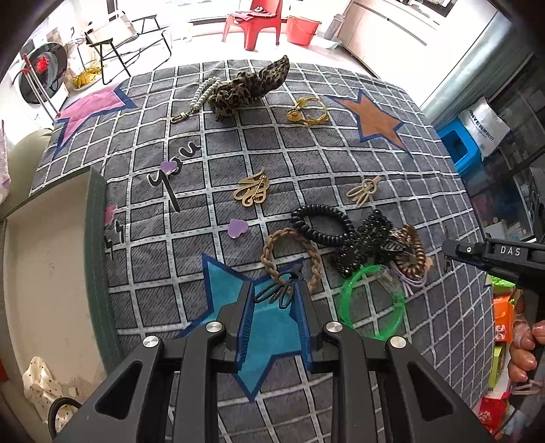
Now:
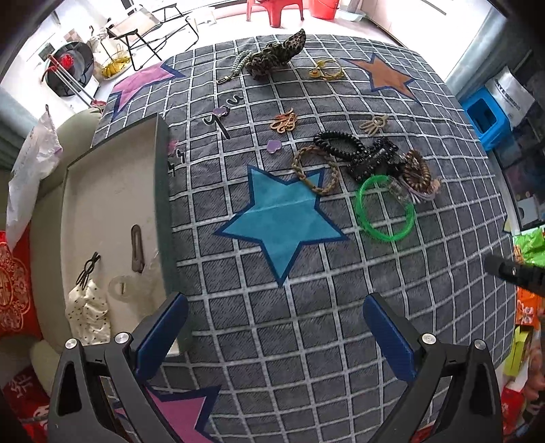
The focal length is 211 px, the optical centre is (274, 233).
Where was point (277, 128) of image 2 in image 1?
[242, 199]
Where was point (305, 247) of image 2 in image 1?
[278, 360]
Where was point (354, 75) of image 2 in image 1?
[340, 119]
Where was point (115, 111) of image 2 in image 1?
[59, 146]
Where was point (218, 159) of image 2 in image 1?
[164, 243]
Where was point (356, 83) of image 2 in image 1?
[342, 130]
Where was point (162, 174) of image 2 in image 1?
[97, 257]
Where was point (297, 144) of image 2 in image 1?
[268, 224]
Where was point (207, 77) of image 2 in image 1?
[160, 112]
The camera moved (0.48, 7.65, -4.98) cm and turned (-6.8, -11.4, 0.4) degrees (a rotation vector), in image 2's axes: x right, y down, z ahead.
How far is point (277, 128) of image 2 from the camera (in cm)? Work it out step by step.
In image 1: (242, 199)
Lens distortion: too large to triangulate
Depth ≈ 24.1 cm
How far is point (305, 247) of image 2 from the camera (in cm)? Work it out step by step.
In image 1: (278, 360)
Lens distortion: too large to triangulate
Depth ≈ 21.6 cm
